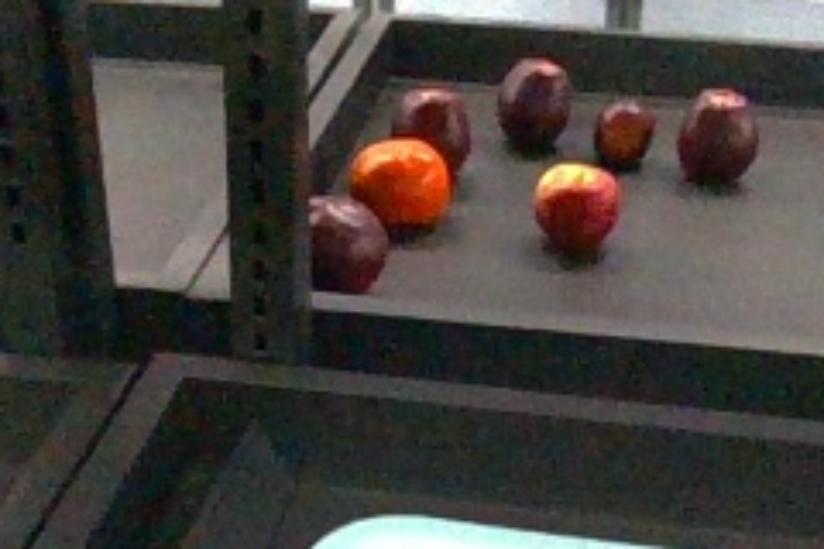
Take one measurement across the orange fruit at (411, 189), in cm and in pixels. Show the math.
True span ≈ 8.9 cm
Edges: (368, 147), (439, 217)
Apparent span = √((439 − 368)² + (217 − 147)²) = 100 px
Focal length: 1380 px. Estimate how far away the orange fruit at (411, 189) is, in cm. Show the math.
Depth = focal length × true span / apparent span = 1380 × 8.9 / 100 = 122.8 cm
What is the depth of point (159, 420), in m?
0.806
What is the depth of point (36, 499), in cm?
74.9
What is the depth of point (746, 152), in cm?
134.5
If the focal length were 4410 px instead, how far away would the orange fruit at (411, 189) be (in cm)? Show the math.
Depth = focal length × true span / apparent span = 4410 × 8.9 / 100 = 392.5 cm
